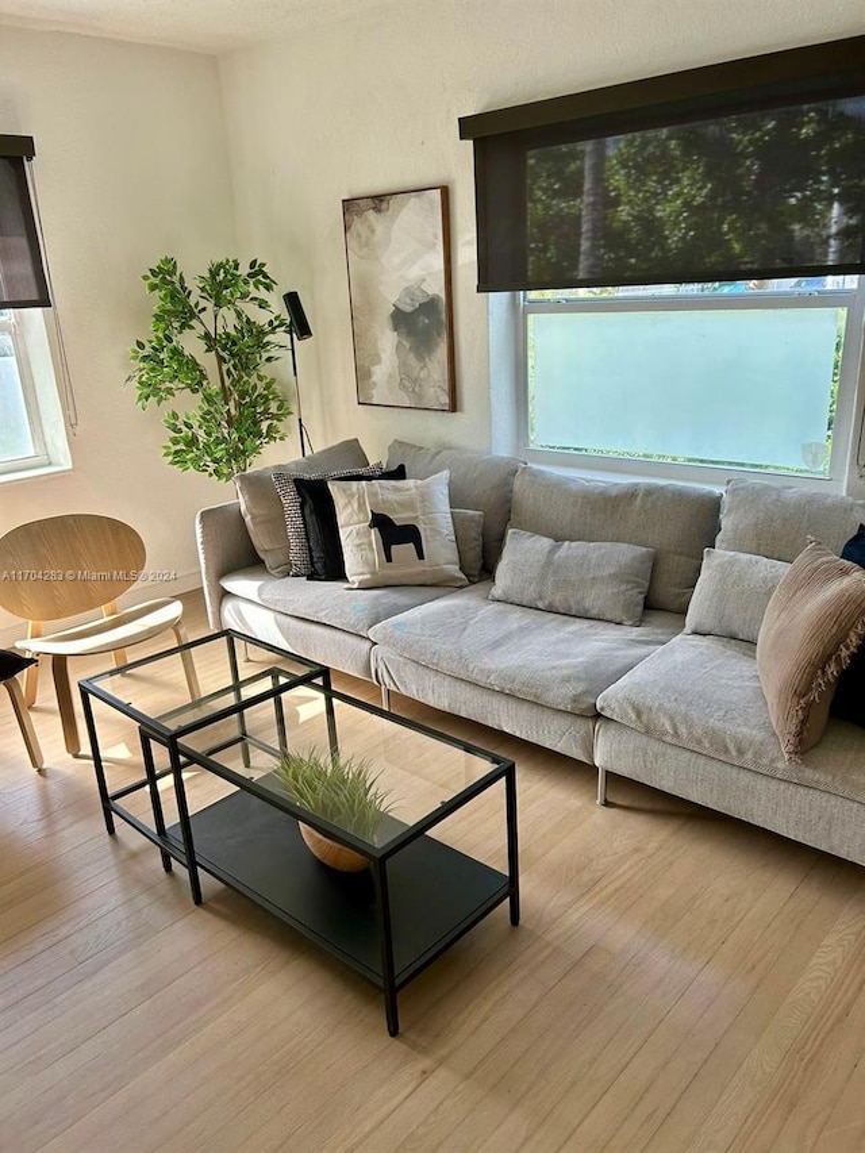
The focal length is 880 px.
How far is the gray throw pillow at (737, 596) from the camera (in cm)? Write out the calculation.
Opposite edges: (747, 553), (727, 639)
Real span: about 26.3 cm
Span in the image = sqrt((747 - 727)^2 + (639 - 553)^2) = 88 px
Depth = focal length * real span / span in the image = 880 * 26.3 / 88 = 263.0 cm
